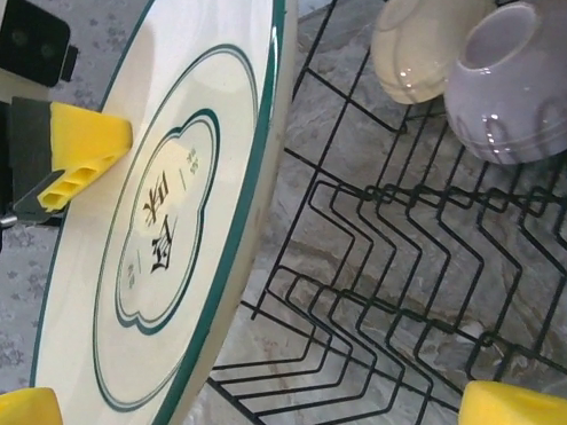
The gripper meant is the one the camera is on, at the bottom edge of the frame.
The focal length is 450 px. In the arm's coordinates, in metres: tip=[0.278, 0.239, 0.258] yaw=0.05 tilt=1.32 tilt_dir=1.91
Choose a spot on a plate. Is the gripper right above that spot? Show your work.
Plate: pixel (163, 249)
Where the gripper would land: (260, 407)
Offset right in the picture ≈ -0.039 m
Offset up in the picture ≈ 0.064 m
Picture right, in the arm's axes = (cos(yaw), sin(yaw)) = (cos(0.05), sin(0.05)) = (0.999, 0.050)
Picture up, in the arm's axes = (-sin(yaw), cos(yaw)) = (-0.050, 0.999)
Move = offset right × picture right + offset up × picture up = -0.039 × (0.999, 0.050) + 0.064 × (-0.050, 0.999) = (-0.042, 0.062) m
New position = tip + move = (0.278, 0.239) + (-0.042, 0.062) = (0.236, 0.301) m
Distance to move = √((-0.042)² + 0.062²) = 0.075 m
Lined up (within 0.02 m)? 0.075 ≥ 0.02, so no
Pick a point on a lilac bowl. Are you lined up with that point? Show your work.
Lilac bowl: pixel (535, 77)
Where the gripper would land: (260, 407)
Offset right in the picture ≈ 0.084 m
Offset up in the picture ≈ 0.211 m
Picture right, in the arm's axes = (cos(yaw), sin(yaw)) = (cos(0.05), sin(0.05)) = (0.999, 0.050)
Picture up, in the arm's axes = (-sin(yaw), cos(yaw)) = (-0.050, 0.999)
Move = offset right × picture right + offset up × picture up = 0.084 × (0.999, 0.050) + 0.211 × (-0.050, 0.999) = (0.073, 0.215) m
New position = tip + move = (0.278, 0.239) + (0.073, 0.215) = (0.351, 0.454) m
Distance to move = √(0.073² + 0.215²) = 0.227 m
Lined up (within 0.02 m)? 0.227 ≥ 0.02, so no
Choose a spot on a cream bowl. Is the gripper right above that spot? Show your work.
Cream bowl: pixel (426, 20)
Where the gripper would land: (260, 407)
Offset right in the picture ≈ 0.054 m
Offset up in the picture ≈ 0.342 m
Picture right, in the arm's axes = (cos(yaw), sin(yaw)) = (cos(0.05), sin(0.05)) = (0.999, 0.050)
Picture up, in the arm's axes = (-sin(yaw), cos(yaw)) = (-0.050, 0.999)
Move = offset right × picture right + offset up × picture up = 0.054 × (0.999, 0.050) + 0.342 × (-0.050, 0.999) = (0.037, 0.344) m
New position = tip + move = (0.278, 0.239) + (0.037, 0.344) = (0.315, 0.583) m
Distance to move = √(0.037² + 0.344²) = 0.346 m
Lined up (within 0.02 m)? 0.346 ≥ 0.02, so no
